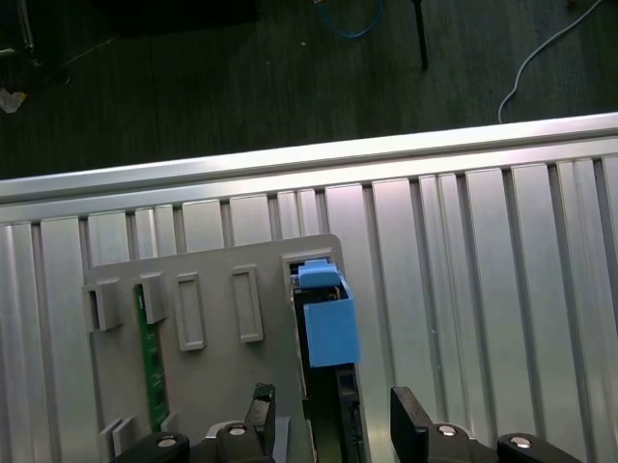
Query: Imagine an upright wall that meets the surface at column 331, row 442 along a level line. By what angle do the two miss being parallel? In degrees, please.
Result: 88
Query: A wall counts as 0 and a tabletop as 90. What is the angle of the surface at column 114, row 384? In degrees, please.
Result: 88
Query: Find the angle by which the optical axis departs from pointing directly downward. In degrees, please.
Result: 3
